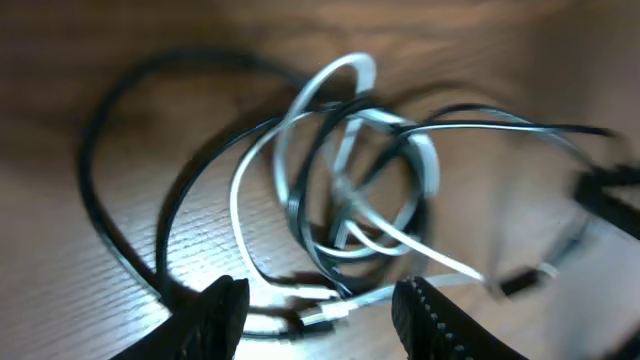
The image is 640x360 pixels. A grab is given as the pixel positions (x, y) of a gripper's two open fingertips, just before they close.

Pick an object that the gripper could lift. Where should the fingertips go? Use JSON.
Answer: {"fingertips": [[490, 306], [534, 248]]}

